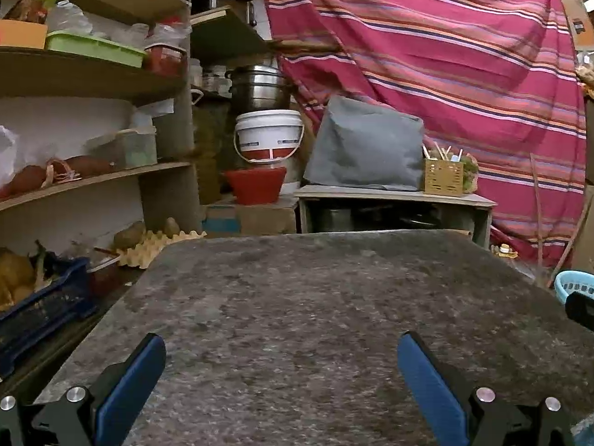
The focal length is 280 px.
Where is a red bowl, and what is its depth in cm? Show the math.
Position in the image: (255, 185)
Opposite edges: (230, 187), (282, 184)
Size in the image = √((282 − 230)² + (187 − 184)²) = 52 px
Physical size ≈ 19.1 cm
Distance from the camera = focal length × physical size ÷ size in the image = 280 × 19.1 ÷ 52 = 102.8 cm
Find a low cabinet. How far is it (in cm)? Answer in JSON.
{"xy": [393, 198], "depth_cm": 89.3}
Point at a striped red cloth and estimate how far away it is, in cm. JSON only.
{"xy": [439, 56], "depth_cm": 93.4}
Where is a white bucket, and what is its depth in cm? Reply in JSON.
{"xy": [268, 134], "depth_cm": 109.6}
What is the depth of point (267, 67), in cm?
101.7
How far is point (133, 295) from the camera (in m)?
0.423
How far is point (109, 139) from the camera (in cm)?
64.6
